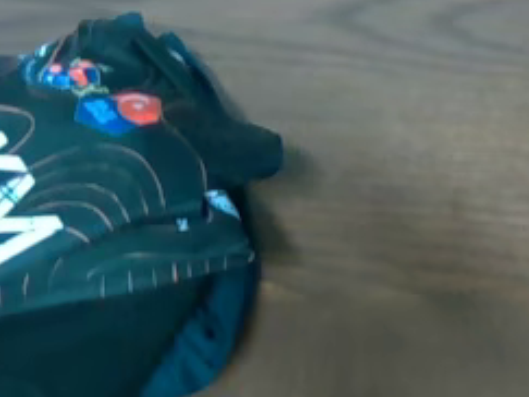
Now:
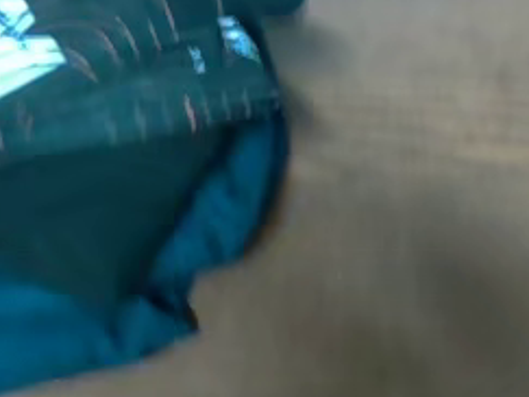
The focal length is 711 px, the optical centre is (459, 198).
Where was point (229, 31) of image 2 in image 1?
[213, 199]
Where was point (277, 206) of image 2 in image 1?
[246, 326]
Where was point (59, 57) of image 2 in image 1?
[58, 225]
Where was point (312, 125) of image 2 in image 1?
[282, 250]
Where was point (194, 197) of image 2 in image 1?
[173, 336]
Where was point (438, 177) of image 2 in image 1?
[394, 302]
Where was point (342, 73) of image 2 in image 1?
[311, 193]
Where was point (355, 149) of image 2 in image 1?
[320, 271]
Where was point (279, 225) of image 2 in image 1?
[248, 346]
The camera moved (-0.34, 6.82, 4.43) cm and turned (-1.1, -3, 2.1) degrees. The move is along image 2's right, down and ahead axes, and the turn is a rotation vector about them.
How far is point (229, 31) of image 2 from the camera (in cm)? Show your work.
In image 1: (213, 199)
Lens distortion: small
With the camera's turn undone = (213, 199) rotated by (1.1, 3, -2.1) degrees = (254, 194)
Shift in y = 194 - 31 = 163 px
Pixels from centre = 194 - 198 = -4 px
Depth = (focal length * move down - pixels from centre * move ahead) / shift = (711 * 6.82 - (-4) * 4.43) / 163 = (4849.02 - (-17.72)) / 163 = 4866.74 / 163 = 29.9 cm
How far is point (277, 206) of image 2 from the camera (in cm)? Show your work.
In image 1: (246, 326)
Lens distortion: small
With the camera's turn undone = (246, 326) rotated by (1.1, 3, -2.1) degrees = (291, 317)
Shift in y = 317 - 206 = 111 px
Pixels from centre = 317 - 198 = 119 px
Depth = (focal length * move down - pixels from centre * move ahead) / shift = (711 * 6.82 - 119 * 4.43) / 111 = (4849.02 - 527.17) / 111 = 4321.85 / 111 = 38.9 cm
